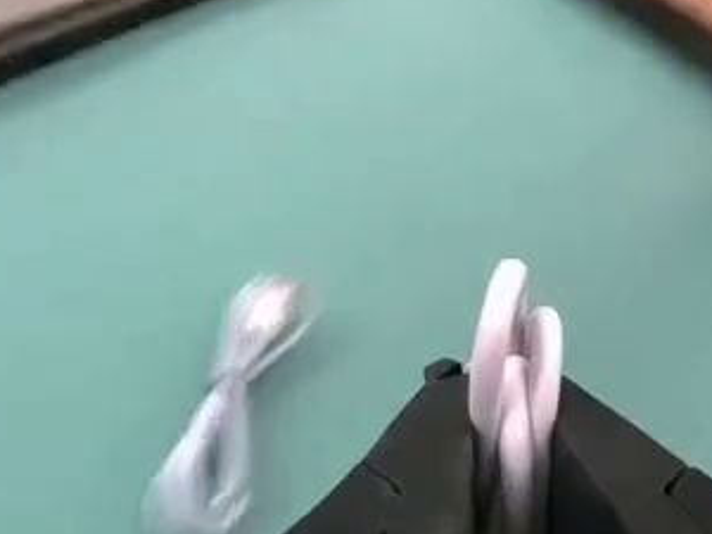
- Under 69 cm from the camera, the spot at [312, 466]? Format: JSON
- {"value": true}
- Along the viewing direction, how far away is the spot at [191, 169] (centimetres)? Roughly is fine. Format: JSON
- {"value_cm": 40}
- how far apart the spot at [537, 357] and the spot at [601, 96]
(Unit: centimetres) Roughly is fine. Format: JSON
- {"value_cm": 48}
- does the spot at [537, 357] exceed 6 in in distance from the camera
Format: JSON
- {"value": false}
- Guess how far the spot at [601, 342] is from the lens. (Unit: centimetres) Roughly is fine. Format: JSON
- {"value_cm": 39}
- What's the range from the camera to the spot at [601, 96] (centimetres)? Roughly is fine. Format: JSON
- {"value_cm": 54}
